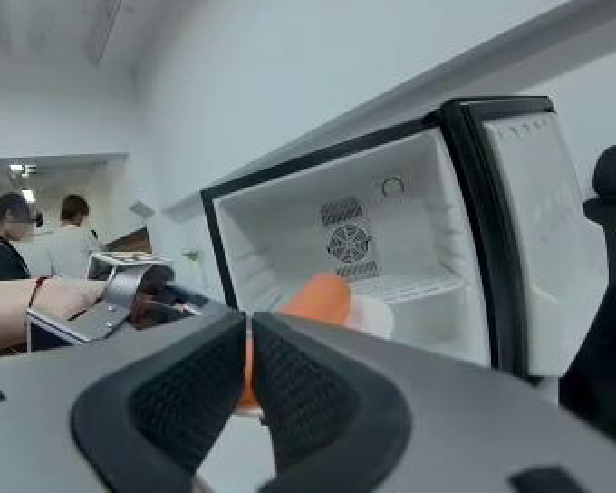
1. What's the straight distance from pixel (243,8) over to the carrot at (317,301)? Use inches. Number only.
64.3
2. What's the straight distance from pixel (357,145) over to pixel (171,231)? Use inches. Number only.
95.0
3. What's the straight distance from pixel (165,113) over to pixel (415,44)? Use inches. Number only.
77.0
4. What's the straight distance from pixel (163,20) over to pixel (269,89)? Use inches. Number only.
62.2
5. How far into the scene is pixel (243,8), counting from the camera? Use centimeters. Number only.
111.1
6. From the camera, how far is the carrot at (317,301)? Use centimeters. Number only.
22.1
